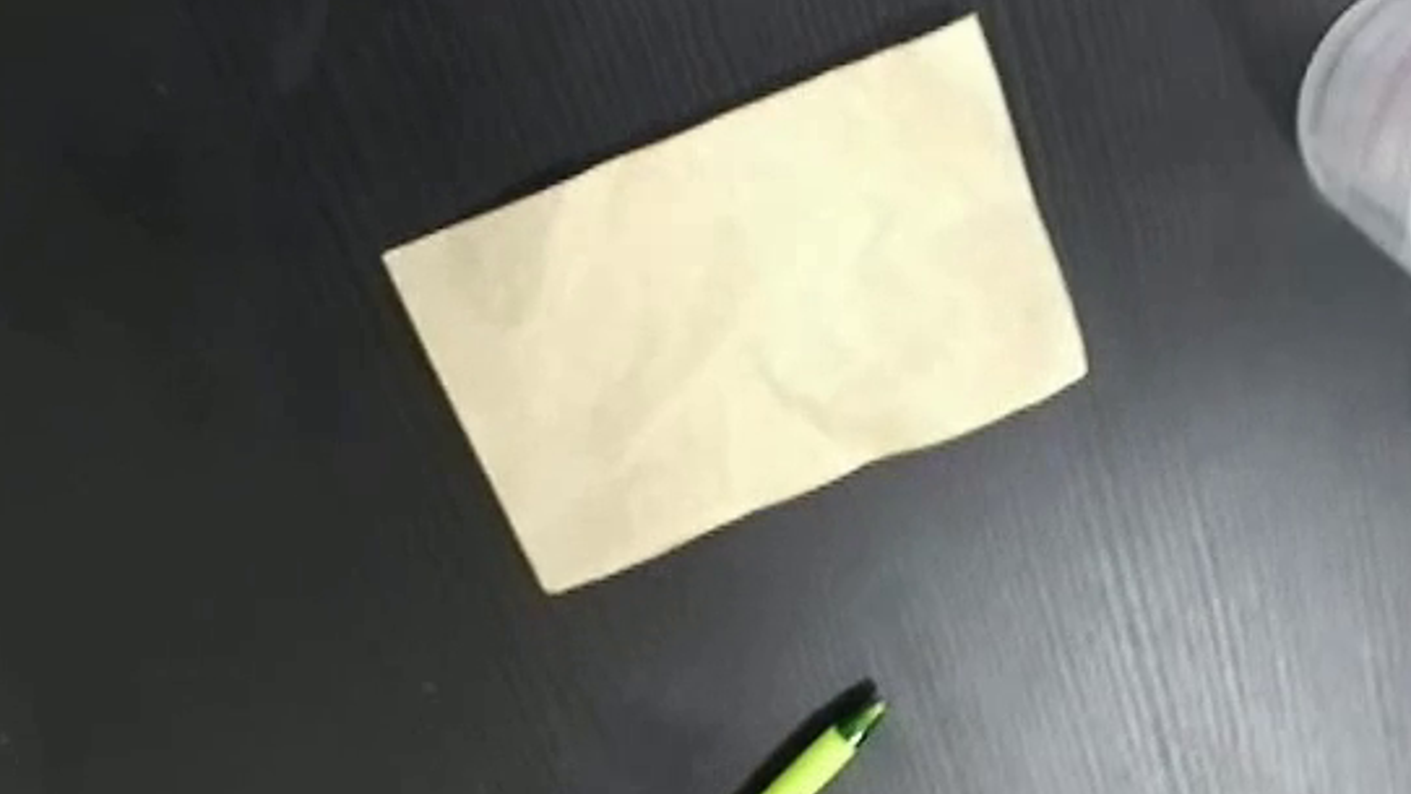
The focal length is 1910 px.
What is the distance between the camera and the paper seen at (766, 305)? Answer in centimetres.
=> 51.8 centimetres.
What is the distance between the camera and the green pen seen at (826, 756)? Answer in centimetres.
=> 57.1 centimetres.
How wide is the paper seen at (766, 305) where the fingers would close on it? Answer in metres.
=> 0.105 metres.
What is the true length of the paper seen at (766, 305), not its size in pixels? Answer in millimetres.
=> 165 millimetres.
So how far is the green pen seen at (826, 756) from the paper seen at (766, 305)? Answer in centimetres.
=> 13.7 centimetres.
